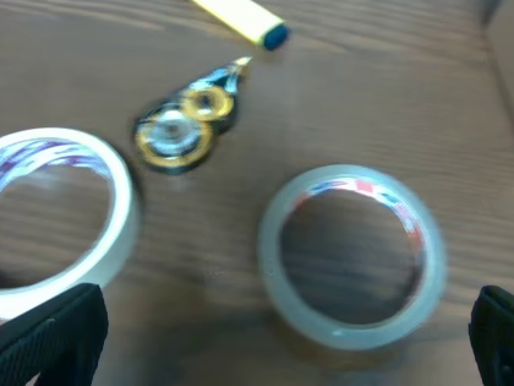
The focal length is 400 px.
- To get my fingers lined up with the white tape roll seen at 33,148, which way and how far do I move sideways?
- left by 13.2 cm
- distance gripper fingertips→the yellow highlighter?
- about 24.0 cm
- Along the approach vector, what's the offset from the TCP to the white tape roll seen at 33,148?
- about 11.9 cm
